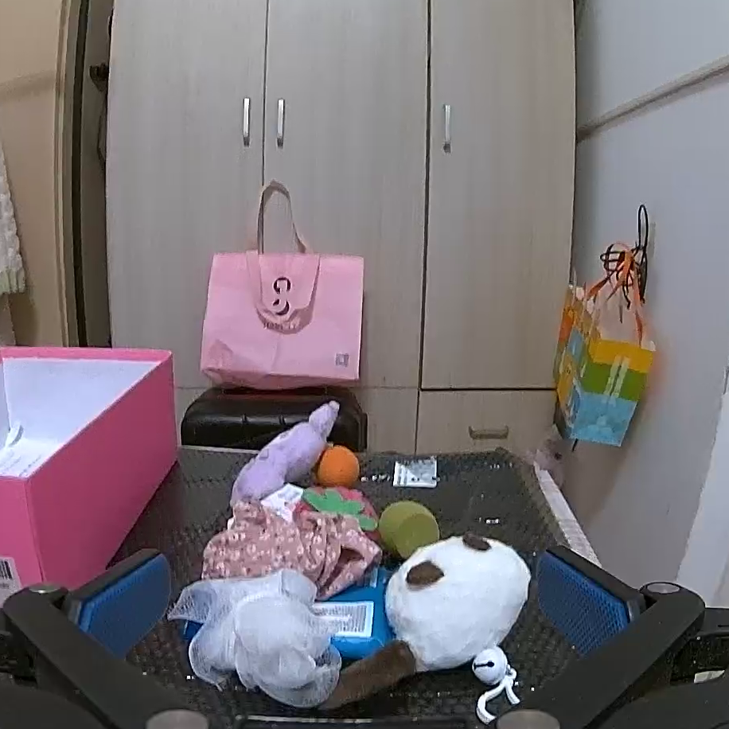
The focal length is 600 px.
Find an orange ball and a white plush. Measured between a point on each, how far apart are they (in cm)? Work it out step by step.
Orange ball: at (340, 467), depth: about 51.5 cm
White plush: at (463, 614), depth: about 30.0 cm
Gap across the image: about 9.3 cm
Depth gap = 51.5 - 30.0 = 21.5 cm
Straight-line distance = sqrt(gap across the image^2 + depth gap^2) = sqrt(9.3^2 + 21.5^2) = 23.4 cm
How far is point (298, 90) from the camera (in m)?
1.114
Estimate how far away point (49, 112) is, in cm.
116.5
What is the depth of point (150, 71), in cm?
107.3
